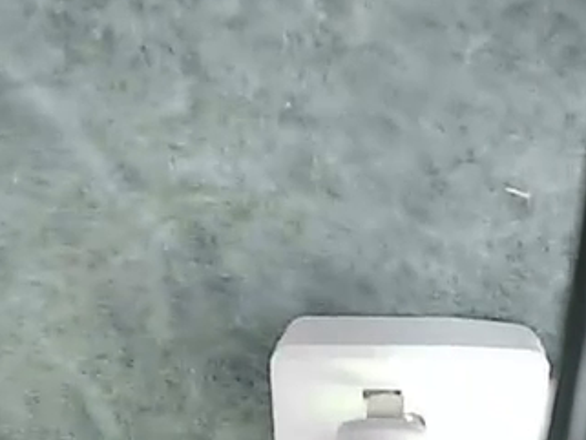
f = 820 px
the point at [19, 106] range from camera:
6.2 inches
distance camera to the point at [203, 86]:
6.0 inches
the point at [41, 419] camera range:
7.3 inches
point-to-point distance the point at [585, 400]–the point at [435, 150]:
3.7 inches
the point at [218, 52] distance from lens:
5.9 inches
camera depth of the point at [435, 150]:
5.9 inches
the point at [203, 86] ↔ the point at [19, 106] distance:
1.3 inches
